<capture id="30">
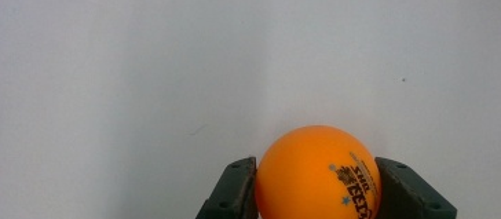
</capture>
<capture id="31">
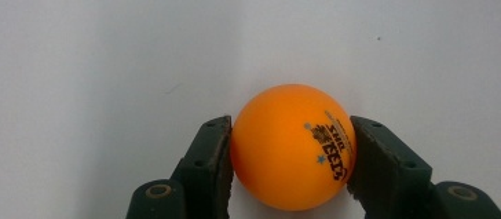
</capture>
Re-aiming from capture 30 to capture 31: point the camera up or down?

down

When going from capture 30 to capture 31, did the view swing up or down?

down

